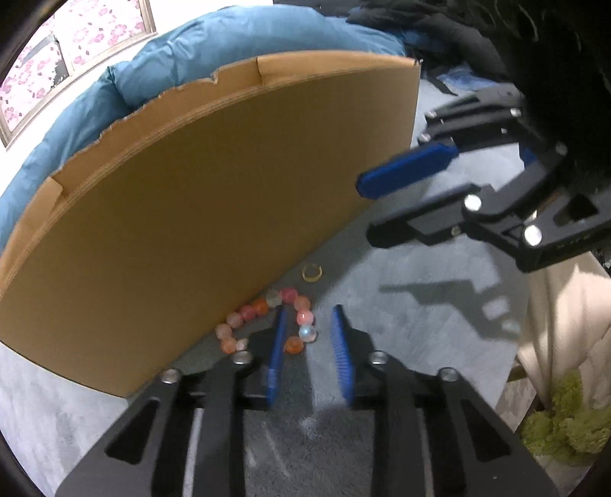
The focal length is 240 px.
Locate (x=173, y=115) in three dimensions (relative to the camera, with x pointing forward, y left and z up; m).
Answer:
(0.200, 0.149, 0.161)

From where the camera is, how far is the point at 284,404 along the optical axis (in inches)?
4.00

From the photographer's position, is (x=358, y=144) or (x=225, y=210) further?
(x=358, y=144)

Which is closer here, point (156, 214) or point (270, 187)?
point (156, 214)

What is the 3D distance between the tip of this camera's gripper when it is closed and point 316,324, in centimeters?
0.7

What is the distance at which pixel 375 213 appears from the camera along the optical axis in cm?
17.4

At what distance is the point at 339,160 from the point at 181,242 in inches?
3.47

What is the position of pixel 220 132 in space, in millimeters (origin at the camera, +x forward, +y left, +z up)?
(65, 28, 41)

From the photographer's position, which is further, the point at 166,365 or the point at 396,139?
the point at 396,139

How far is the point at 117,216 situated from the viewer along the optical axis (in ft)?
0.183

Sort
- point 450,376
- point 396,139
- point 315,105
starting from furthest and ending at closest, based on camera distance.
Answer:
point 396,139, point 315,105, point 450,376

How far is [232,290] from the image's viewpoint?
0.121 metres

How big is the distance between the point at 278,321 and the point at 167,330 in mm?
59

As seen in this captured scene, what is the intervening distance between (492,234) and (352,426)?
10.3cm

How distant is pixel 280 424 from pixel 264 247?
0.298ft

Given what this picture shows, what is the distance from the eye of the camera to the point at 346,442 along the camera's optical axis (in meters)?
0.085

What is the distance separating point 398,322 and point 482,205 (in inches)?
3.07

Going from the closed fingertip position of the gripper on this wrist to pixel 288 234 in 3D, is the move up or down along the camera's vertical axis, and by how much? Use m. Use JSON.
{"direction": "up", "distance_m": 0.047}

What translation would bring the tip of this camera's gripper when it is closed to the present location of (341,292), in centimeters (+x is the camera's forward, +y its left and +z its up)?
(0.8, -2.1, 1.4)

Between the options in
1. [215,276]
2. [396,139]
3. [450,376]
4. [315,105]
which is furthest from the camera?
[396,139]

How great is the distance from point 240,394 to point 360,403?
4.0 centimetres

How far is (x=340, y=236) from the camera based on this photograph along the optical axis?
0.537 ft

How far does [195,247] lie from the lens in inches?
3.44

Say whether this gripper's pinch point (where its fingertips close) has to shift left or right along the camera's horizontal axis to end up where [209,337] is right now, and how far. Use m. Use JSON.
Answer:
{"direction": "left", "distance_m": 0.057}

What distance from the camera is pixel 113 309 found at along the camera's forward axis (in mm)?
71

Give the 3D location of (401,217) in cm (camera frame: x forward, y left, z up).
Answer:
(9.2, -4.0, 1.7)

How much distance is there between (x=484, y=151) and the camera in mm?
227
